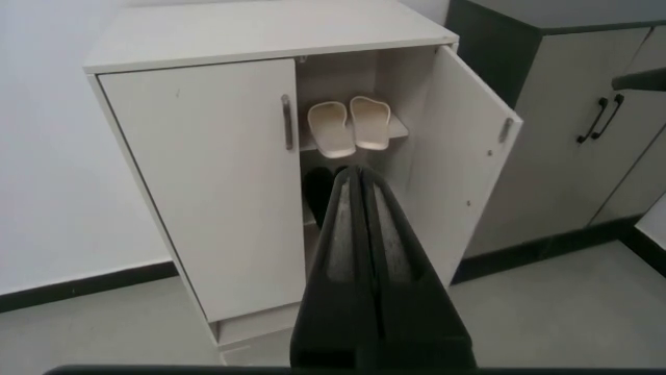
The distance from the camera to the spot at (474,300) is 95.4cm.
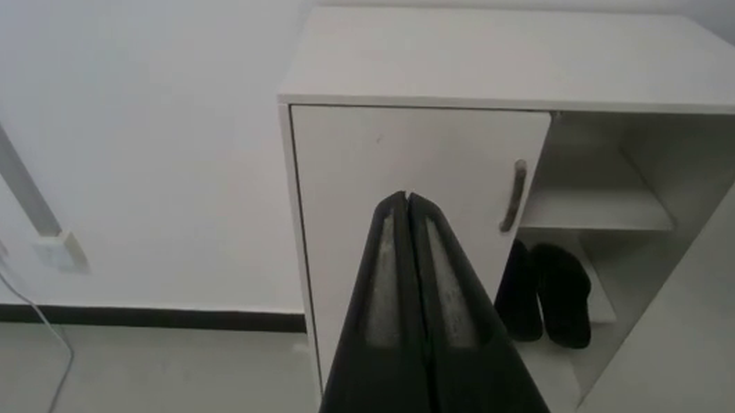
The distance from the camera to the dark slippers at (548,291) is 68.5cm.
